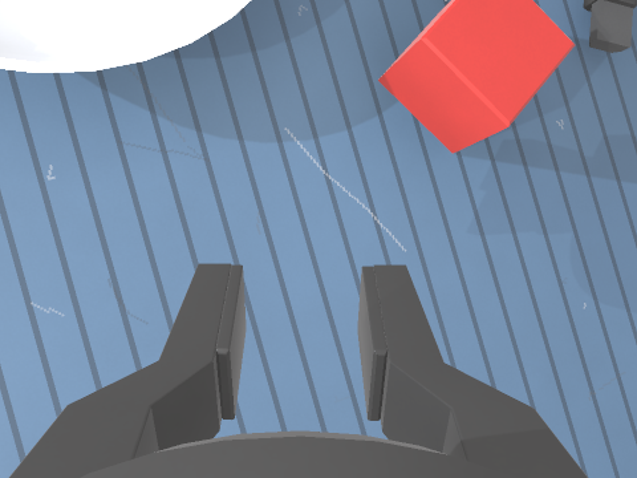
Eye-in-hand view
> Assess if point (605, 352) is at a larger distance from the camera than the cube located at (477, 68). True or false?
True.
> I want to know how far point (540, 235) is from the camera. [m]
~0.230 meters.
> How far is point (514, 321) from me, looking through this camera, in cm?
~22.4 centimeters.
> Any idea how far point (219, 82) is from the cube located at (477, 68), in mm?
~84 millimeters.
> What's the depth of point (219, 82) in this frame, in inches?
~8.0 inches.
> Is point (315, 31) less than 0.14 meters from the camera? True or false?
False.
